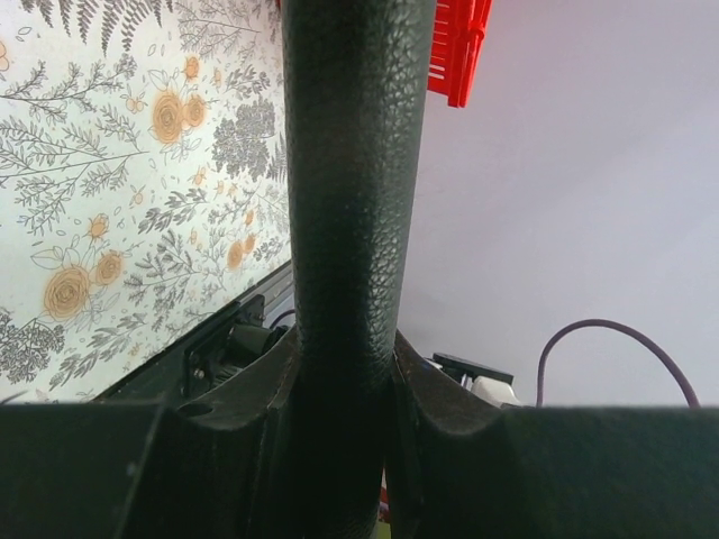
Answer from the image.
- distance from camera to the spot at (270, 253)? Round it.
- 0.69 meters
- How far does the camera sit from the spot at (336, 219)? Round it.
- 0.08 meters
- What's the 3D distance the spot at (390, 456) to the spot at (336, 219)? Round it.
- 0.06 meters
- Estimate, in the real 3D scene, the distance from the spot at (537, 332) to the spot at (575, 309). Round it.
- 0.08 meters
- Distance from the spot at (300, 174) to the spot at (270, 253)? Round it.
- 0.63 meters
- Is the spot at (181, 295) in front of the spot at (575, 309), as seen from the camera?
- yes
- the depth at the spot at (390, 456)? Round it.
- 0.10 meters
